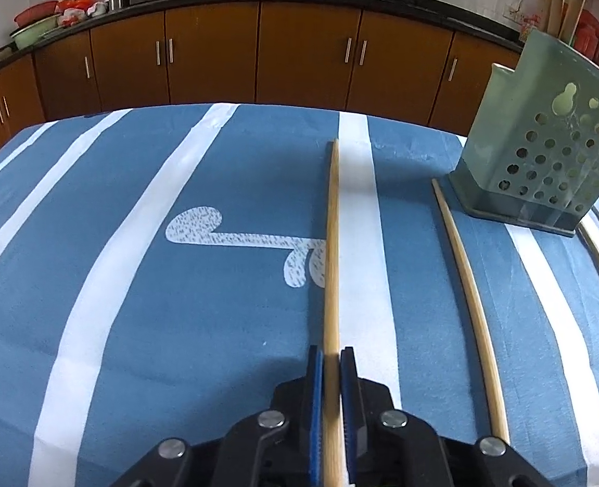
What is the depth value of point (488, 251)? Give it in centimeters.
19 centimeters

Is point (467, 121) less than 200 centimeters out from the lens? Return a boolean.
true

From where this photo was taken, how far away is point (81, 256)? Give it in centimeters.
16 centimeters

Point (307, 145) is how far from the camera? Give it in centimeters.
26 centimeters

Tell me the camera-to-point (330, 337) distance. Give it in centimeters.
13 centimeters

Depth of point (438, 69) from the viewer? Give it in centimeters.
113 centimeters

